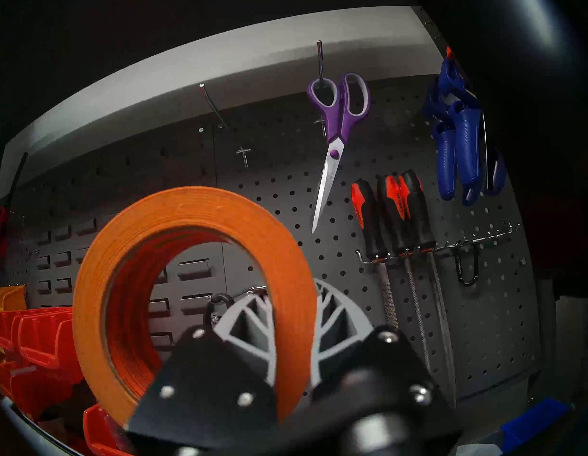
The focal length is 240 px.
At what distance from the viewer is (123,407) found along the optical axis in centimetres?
7.7

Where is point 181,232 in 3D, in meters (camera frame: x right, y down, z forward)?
(-0.049, 0.002, 0.099)

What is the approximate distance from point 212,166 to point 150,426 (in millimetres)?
364

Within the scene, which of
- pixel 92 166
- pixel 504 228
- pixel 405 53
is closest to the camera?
pixel 504 228

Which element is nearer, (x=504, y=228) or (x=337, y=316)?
(x=337, y=316)

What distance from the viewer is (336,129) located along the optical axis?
10.10 inches

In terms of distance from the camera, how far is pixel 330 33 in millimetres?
517

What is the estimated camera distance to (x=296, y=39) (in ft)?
1.718

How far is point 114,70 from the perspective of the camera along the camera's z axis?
412mm

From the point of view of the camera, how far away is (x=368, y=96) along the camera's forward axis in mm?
263

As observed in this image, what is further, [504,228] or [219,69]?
[219,69]

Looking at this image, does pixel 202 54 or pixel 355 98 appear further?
pixel 202 54

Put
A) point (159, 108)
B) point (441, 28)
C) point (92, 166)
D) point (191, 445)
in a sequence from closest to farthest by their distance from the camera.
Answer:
point (191, 445)
point (441, 28)
point (92, 166)
point (159, 108)

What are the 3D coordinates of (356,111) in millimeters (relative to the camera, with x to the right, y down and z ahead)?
(76, -142, 273)

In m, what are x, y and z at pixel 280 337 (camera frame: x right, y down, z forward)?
(-0.005, 0.041, 0.087)

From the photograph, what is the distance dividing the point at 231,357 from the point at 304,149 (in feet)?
1.081

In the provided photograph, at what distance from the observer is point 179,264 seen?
341 mm

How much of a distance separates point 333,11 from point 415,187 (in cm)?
57.7

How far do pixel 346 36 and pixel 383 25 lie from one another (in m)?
0.112

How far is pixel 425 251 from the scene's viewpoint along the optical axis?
28.3 centimetres

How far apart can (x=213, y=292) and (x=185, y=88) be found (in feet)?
1.674

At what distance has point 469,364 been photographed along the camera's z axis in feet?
0.898

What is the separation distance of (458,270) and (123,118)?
2.597 ft
